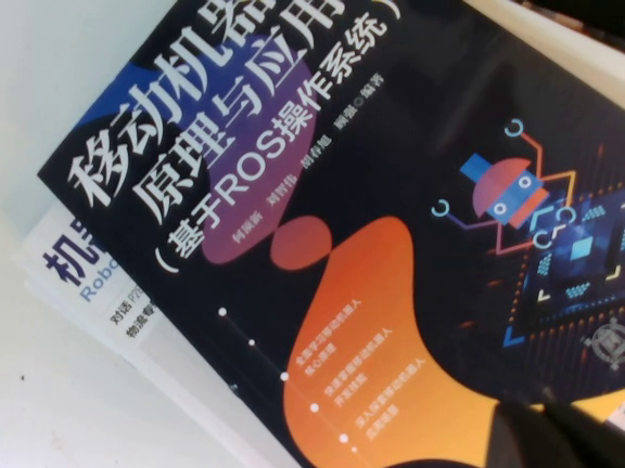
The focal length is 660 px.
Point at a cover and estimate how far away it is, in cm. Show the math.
Location: (362, 195)
Opposite edges: (216, 370), (553, 64)
Apparent size = sqrt((553 - 216)^2 + (370 - 64)^2) = 455 px
Real size: about 17.6 cm
Distance from the camera = focal length * real size / apparent size = 660 * 17.6 / 455 = 25.5 cm
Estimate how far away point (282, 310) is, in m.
0.265
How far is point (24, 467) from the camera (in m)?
0.362
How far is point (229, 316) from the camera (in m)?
0.272
